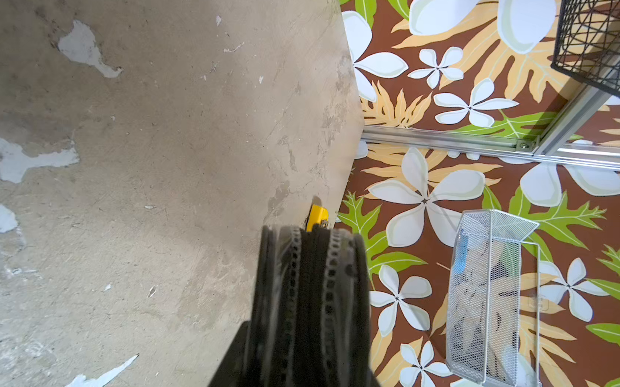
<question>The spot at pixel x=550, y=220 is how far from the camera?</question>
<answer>55.6cm</answer>
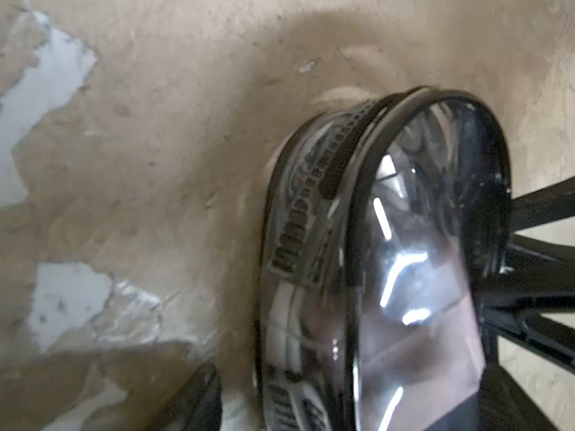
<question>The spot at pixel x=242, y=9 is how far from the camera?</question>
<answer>10.4cm</answer>
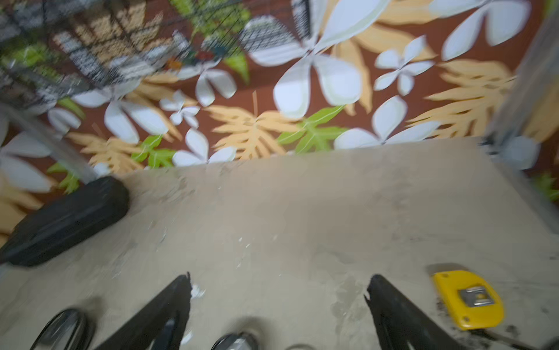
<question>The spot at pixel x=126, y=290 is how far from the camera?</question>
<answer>37.6cm</answer>
